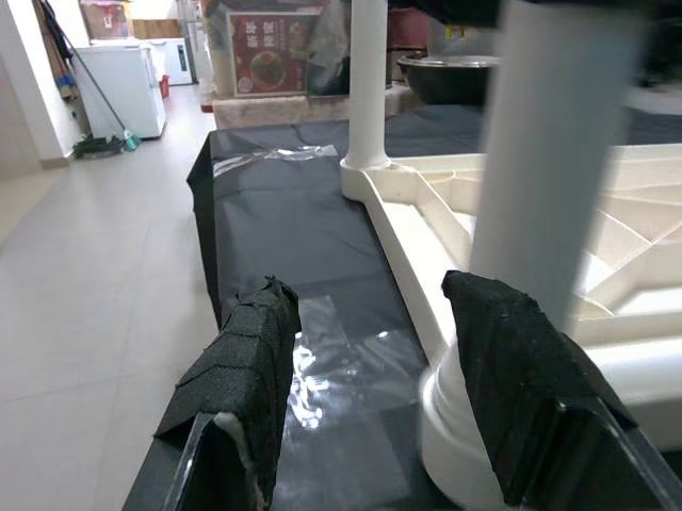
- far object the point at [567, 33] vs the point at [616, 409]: The point at [567, 33].
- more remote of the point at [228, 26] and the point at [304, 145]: The point at [228, 26].
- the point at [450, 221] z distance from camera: 14.1 inches.
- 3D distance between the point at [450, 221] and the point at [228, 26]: 36.4 inches.
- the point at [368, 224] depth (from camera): 15.5 inches.
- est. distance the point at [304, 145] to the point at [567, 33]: 22.5 inches.
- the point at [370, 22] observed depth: 15.9 inches.
